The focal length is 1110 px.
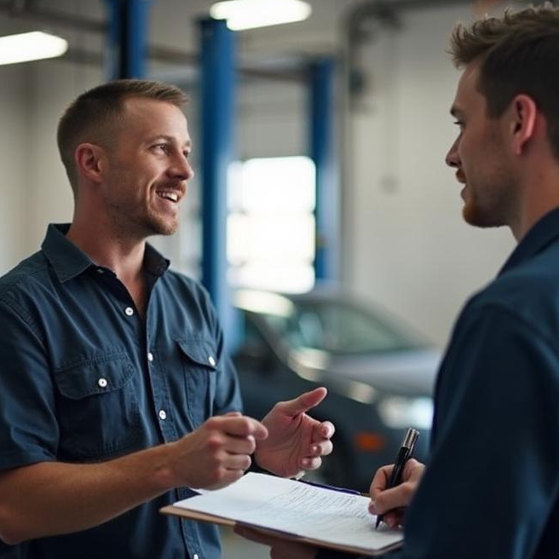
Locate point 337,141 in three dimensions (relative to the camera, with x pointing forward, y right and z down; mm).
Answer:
(11153, 586, -1386)

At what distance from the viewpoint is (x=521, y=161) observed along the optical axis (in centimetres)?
149

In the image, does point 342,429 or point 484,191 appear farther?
point 342,429

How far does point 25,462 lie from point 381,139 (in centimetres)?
925

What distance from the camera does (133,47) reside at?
678cm

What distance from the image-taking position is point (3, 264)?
49.8ft

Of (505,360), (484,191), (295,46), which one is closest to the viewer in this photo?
(505,360)

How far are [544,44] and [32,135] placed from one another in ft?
47.9

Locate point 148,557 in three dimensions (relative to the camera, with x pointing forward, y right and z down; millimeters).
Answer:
(2087, -247, 526)

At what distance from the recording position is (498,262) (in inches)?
393

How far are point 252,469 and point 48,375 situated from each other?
1.08 metres

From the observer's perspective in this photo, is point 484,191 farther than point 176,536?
No

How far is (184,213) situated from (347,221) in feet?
9.45

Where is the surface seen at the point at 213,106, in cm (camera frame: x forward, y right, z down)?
(805, -47, -124)

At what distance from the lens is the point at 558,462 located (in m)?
1.32

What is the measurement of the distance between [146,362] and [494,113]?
3.27 ft

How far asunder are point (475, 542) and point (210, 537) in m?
1.06

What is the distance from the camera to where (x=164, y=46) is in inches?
511

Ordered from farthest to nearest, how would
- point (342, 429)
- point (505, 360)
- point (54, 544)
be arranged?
point (342, 429)
point (54, 544)
point (505, 360)

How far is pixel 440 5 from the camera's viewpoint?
10383mm

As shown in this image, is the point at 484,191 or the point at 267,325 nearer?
the point at 484,191

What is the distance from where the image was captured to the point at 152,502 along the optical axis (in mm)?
2122

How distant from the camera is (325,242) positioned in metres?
10.8
